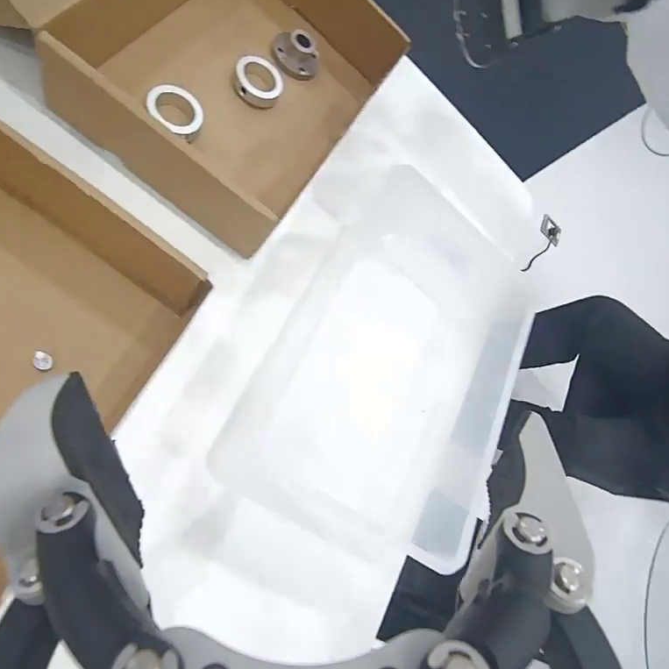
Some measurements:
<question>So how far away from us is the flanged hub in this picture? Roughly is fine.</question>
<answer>About 430 millimeters</answer>
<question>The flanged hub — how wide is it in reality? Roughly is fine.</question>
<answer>About 47 millimeters</answer>
